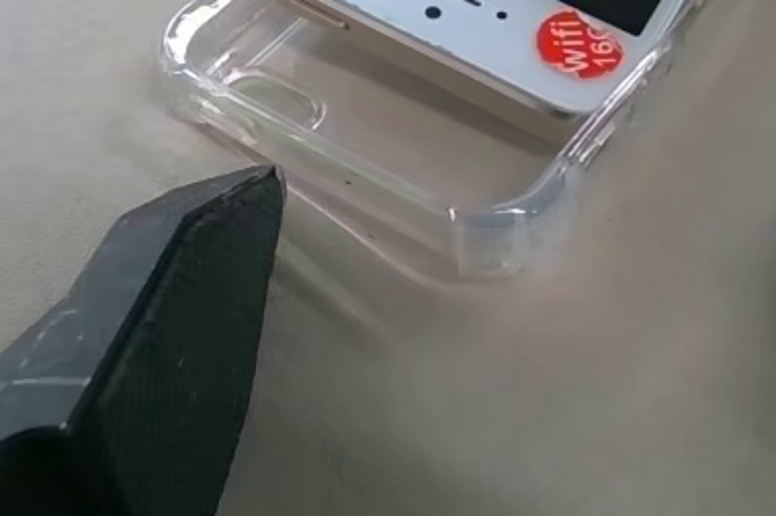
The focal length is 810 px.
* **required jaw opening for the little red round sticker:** 1.1 centimetres
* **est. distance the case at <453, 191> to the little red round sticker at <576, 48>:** 2.5 centimetres
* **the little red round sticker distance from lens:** 10.8 centimetres
